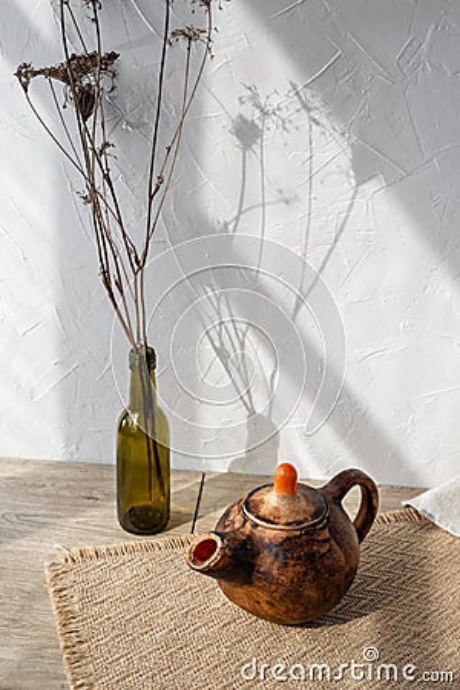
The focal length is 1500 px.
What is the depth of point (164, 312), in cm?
189.2
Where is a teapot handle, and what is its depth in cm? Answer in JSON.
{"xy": [365, 497], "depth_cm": 165.9}
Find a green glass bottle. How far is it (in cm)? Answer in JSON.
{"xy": [143, 453], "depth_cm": 181.3}
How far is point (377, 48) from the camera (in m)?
1.824
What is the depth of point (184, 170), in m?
1.889
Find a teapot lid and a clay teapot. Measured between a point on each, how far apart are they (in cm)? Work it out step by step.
Teapot lid: at (285, 502), depth ≈ 157.6 cm
Clay teapot: at (289, 546), depth ≈ 154.9 cm
Gap in the image plane ≈ 4.3 cm
Depth gap = 157.6 - 154.9 = 2.7 cm
Straight-line distance = √(gap in the image plane² + depth gap²) = √(4.3² + 2.7²) = 5.1 cm
